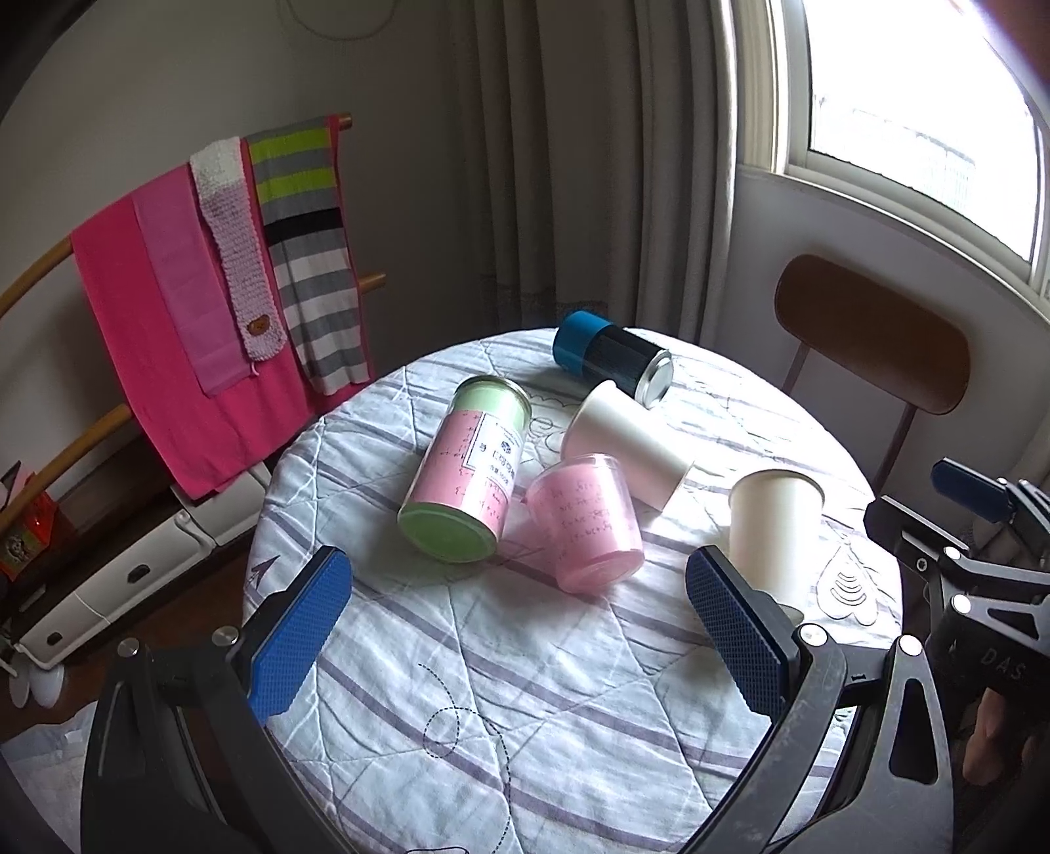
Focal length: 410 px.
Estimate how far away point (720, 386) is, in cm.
39.9
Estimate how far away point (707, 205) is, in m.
0.659
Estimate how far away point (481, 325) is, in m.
1.577
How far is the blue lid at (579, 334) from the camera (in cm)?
42.3
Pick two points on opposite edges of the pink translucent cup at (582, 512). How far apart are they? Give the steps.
Real span ~ 8.5 cm
Edges: (563, 460), (610, 586)
Span in pixels = sqrt((610 - 563)**2 + (586 - 460)**2) = 134 px
